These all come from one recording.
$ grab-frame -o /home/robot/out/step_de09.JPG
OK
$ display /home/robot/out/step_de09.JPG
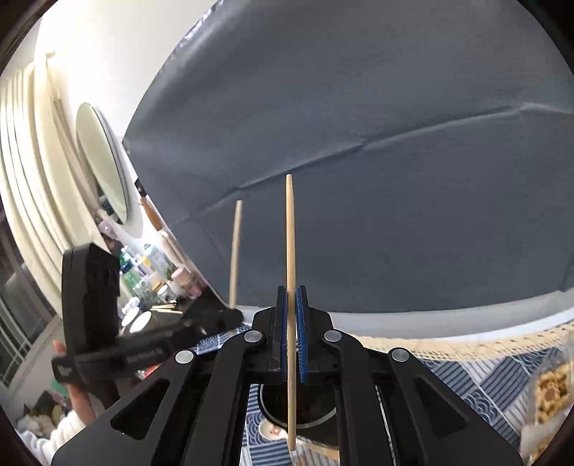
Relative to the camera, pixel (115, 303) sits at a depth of 149 millimetres.
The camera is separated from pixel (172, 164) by 408 millimetres.
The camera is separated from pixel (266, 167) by 302 millimetres.
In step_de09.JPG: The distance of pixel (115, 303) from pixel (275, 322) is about 161 millimetres.
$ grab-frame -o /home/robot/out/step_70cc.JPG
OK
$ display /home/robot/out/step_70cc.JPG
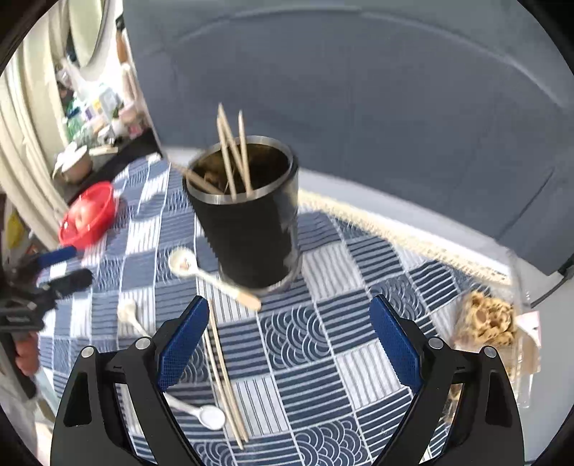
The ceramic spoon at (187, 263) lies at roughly 302 millimetres from the camera.
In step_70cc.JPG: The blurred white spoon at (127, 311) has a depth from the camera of 256 millimetres.
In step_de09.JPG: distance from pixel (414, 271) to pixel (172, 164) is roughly 494 millimetres
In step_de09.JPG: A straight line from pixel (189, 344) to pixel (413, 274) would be 304 millimetres long.
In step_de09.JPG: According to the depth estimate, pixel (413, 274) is 290 millimetres from the camera.
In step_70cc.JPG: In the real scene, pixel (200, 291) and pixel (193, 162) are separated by 172 millimetres, point to point.
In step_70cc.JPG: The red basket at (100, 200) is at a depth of 357 millimetres.
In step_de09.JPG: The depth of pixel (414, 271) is 288 millimetres.
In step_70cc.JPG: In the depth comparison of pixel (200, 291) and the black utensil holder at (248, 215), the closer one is the black utensil holder at (248, 215).
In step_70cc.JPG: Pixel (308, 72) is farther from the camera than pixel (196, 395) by 64 millimetres.
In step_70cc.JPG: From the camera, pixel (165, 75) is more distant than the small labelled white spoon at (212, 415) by 167 millimetres.
